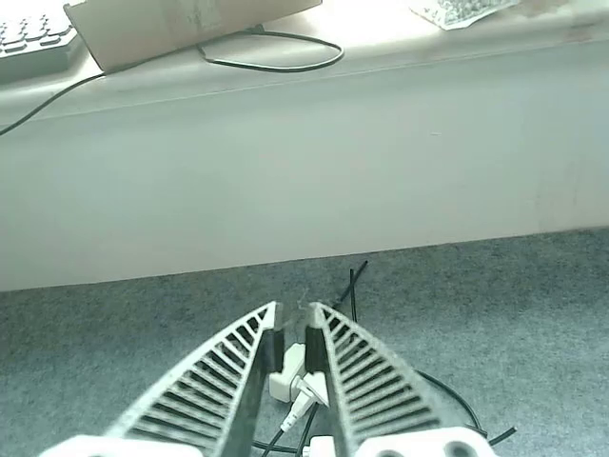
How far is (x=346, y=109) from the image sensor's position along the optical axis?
0.39 metres

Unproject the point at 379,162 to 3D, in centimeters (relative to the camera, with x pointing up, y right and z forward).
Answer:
(6.8, 6.4, 43.4)

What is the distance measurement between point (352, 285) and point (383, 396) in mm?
395

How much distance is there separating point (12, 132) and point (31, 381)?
0.859 feet

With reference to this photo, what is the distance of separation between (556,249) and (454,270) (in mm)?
115

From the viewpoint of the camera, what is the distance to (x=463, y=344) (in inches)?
16.50

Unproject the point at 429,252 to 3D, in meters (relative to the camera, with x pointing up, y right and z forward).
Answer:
(-0.028, 0.132, 0.501)

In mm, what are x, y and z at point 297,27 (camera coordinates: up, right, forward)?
(154, -14, 328)

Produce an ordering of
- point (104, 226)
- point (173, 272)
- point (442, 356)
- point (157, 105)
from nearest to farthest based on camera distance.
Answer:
point (157, 105) < point (442, 356) < point (104, 226) < point (173, 272)

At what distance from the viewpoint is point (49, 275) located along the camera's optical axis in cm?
53.3

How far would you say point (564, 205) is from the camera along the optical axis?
1.597 ft

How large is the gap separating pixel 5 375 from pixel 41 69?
0.34 metres

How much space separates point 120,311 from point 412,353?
335 millimetres

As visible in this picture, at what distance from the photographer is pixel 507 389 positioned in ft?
1.26

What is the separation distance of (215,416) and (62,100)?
33.0cm

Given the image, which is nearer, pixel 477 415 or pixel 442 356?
pixel 477 415

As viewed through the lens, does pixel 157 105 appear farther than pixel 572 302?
No

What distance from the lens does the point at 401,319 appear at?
1.467ft

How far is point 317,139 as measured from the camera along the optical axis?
41.1cm

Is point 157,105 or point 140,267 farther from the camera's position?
point 140,267

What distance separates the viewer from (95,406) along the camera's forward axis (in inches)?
16.93

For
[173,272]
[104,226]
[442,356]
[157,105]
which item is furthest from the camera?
[173,272]

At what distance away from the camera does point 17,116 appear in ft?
1.12
